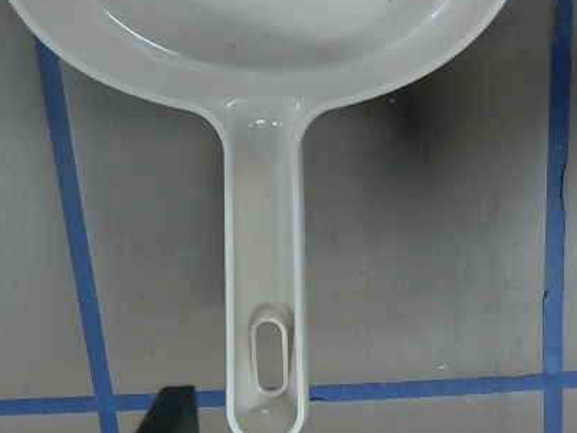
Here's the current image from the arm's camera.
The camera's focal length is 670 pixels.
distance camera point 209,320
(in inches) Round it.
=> The distance from the camera to point 209,320 is 14 in.
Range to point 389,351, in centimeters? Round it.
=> In camera coordinates, point 389,351 has a depth of 35 cm.
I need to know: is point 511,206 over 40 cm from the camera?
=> nope
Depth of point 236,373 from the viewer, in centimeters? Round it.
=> Along the camera's viewing axis, point 236,373 is 27 cm out.
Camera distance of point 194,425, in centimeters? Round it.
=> In camera coordinates, point 194,425 has a depth of 14 cm.
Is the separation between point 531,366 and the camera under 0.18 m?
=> nope
